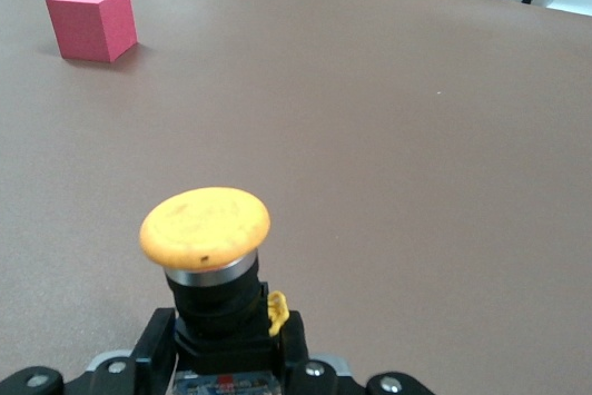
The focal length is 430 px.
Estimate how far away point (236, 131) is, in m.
0.34
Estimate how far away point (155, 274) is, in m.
0.23
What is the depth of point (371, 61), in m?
0.43
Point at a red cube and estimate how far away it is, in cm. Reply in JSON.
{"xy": [94, 22], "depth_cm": 41.1}
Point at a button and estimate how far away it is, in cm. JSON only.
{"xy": [206, 225], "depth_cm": 12.4}
